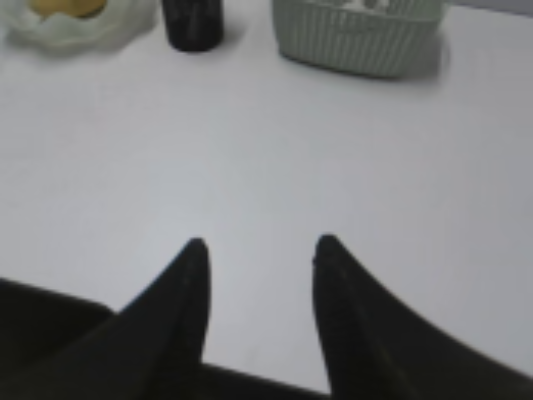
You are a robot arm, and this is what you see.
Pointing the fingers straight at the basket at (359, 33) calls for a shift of 0.11 m to the right and 0.04 m up.
